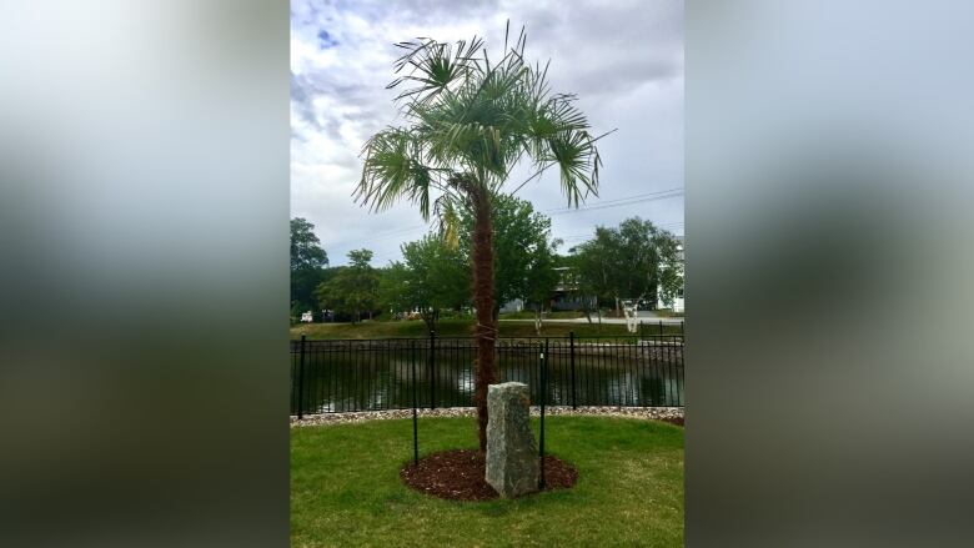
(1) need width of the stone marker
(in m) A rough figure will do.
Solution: 0.4
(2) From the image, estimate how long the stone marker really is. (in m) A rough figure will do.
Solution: 0.9
